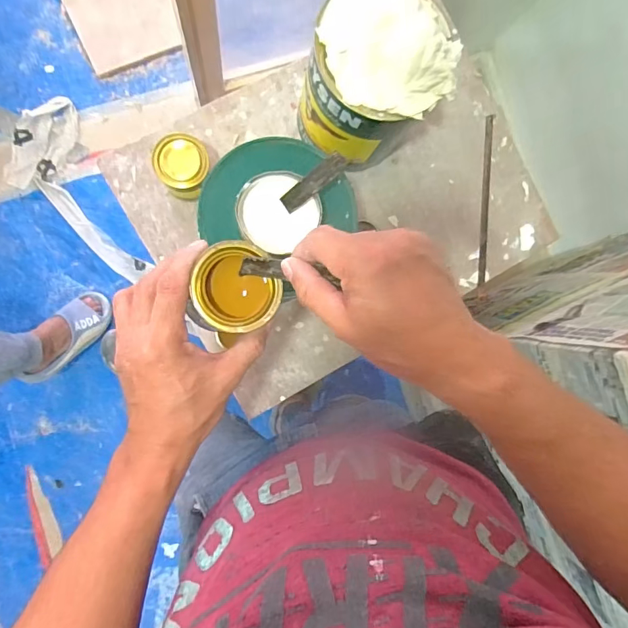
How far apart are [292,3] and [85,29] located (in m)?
0.575

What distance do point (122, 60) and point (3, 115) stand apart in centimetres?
35.7

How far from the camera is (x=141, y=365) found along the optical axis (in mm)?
325

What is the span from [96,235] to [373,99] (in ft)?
3.090

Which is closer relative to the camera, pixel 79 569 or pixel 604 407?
pixel 79 569

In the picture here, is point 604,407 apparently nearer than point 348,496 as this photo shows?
No

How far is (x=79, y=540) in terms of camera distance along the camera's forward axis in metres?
0.312

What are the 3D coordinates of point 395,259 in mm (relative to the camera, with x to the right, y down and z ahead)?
(49, -32, 265)

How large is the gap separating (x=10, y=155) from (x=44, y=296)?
1.207 ft

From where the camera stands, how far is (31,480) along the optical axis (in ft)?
3.821

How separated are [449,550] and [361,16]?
0.512 meters

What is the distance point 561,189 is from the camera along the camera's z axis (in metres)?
1.259

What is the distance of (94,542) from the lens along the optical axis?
1.003 ft

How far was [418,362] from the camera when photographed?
272mm

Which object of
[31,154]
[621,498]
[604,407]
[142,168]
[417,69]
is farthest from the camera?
[31,154]

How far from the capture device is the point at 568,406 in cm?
28.2

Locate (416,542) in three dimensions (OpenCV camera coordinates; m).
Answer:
(0.061, 0.137, 0.267)

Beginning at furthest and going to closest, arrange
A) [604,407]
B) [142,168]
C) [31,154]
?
[31,154] → [142,168] → [604,407]

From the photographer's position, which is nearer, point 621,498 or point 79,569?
point 621,498

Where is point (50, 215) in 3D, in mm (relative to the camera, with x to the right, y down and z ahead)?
(-688, -257, 1166)

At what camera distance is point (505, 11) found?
1.138 m

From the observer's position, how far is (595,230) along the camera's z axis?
1.229 m

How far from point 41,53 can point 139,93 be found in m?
0.252
